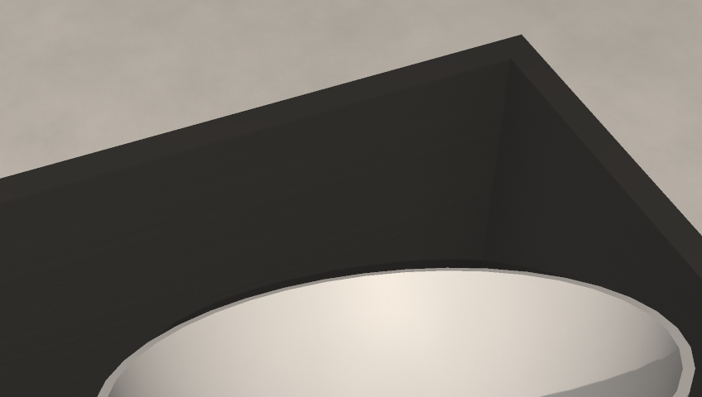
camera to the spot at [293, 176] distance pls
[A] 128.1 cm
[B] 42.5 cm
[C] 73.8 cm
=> [B]
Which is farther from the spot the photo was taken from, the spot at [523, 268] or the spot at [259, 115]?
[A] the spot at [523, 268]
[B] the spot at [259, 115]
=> [A]
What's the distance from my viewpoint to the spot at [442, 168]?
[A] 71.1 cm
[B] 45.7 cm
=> [B]
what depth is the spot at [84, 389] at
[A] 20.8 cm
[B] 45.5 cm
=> [B]
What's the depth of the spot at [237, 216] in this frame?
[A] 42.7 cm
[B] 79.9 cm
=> [A]
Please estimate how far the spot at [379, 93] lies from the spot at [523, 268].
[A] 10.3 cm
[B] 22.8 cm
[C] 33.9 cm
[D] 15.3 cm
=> [A]
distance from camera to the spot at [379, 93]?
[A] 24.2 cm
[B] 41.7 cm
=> [B]
